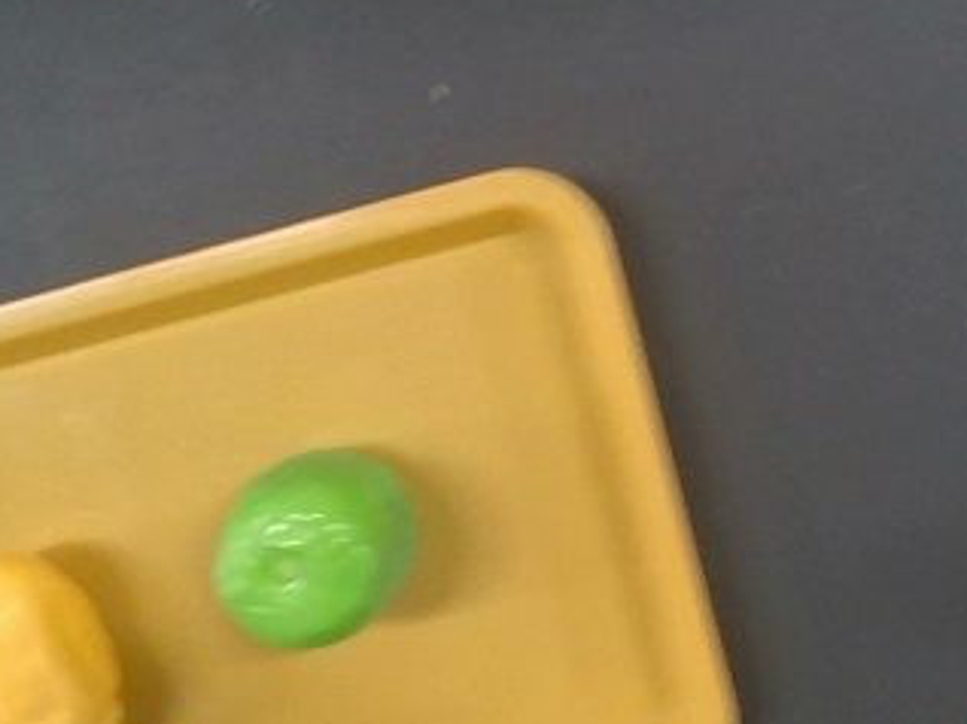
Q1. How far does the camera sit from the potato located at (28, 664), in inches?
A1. The depth is 17.0 in.

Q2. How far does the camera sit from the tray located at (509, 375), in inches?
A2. The depth is 18.7 in.

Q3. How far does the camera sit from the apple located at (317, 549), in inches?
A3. The depth is 16.3 in.

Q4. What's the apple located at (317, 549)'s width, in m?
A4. I'd say 0.080 m.

